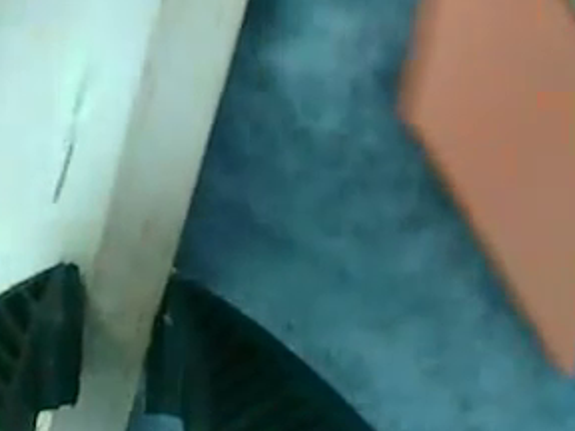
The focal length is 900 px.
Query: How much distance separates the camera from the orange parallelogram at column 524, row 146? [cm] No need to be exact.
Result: 13
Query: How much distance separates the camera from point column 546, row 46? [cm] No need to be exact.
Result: 13
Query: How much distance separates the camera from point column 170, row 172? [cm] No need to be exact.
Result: 12
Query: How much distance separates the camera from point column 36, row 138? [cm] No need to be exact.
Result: 12
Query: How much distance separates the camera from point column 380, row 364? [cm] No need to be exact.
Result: 15
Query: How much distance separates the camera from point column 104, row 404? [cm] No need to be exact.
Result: 13
